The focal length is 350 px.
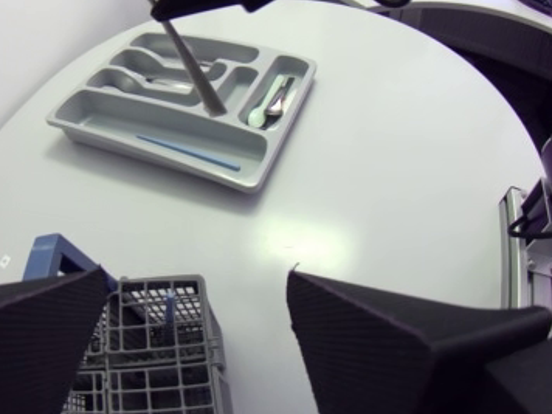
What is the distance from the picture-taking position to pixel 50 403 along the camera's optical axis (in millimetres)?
61

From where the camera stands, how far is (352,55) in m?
0.620

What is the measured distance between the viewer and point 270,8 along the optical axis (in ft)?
2.477

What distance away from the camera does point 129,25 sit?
0.858m

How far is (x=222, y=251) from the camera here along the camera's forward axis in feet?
1.275

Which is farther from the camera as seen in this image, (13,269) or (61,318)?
(13,269)

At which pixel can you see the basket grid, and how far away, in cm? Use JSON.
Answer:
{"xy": [138, 399], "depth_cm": 19.5}

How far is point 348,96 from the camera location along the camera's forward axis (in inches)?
21.39

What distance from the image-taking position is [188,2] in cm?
18.2

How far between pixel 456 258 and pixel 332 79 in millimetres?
357

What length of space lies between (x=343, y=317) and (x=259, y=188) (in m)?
0.345

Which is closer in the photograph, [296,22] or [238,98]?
[238,98]

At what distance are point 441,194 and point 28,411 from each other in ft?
1.541

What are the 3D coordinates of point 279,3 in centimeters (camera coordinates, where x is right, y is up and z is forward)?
(2.9, 50.1, 77.3)

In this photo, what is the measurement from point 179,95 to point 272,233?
0.282 metres

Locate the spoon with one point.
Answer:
[179,41]

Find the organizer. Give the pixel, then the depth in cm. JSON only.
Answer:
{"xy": [134, 149], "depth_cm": 42.2}

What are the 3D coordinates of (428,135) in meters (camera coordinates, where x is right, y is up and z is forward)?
(0.236, 0.103, 0.493)

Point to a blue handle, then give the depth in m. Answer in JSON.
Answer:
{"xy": [59, 259], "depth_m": 0.158}

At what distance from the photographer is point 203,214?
1.369ft

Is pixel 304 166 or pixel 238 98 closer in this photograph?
pixel 304 166
